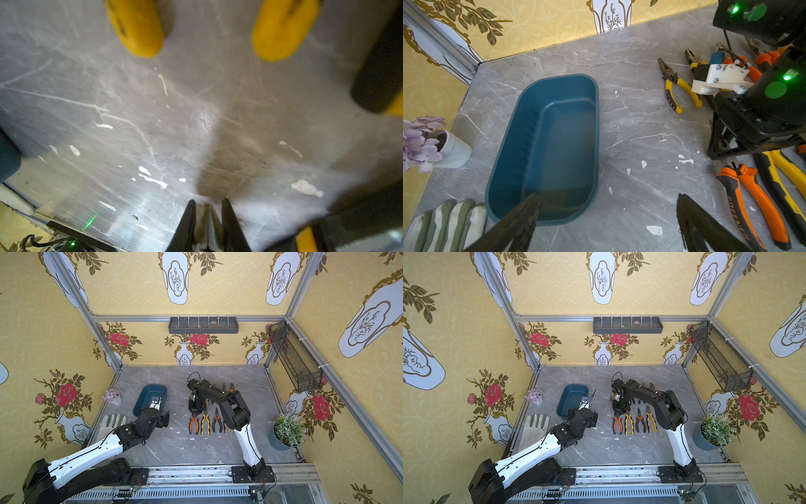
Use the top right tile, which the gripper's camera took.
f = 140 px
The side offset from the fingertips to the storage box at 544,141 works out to 5.1 inches left.
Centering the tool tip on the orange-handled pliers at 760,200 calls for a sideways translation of 8.5 inches right.
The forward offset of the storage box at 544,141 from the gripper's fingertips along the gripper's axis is 7.3 inches.
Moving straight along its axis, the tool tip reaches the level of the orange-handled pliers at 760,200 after 2.6 inches.
